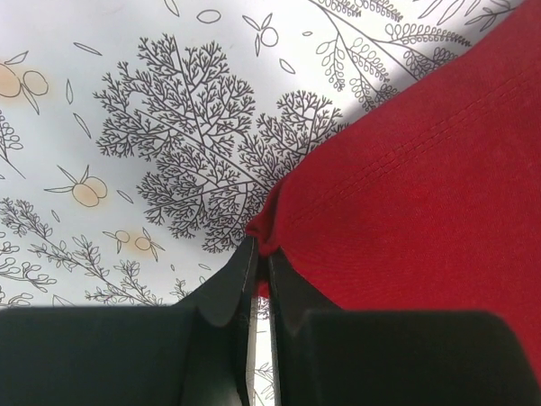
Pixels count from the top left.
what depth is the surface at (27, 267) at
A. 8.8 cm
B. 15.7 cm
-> B.
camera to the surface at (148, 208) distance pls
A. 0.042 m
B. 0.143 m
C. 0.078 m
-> B.
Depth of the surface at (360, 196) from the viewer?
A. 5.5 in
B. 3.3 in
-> A.
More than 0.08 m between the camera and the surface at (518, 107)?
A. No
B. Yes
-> B.
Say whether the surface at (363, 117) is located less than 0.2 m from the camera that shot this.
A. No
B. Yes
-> B.
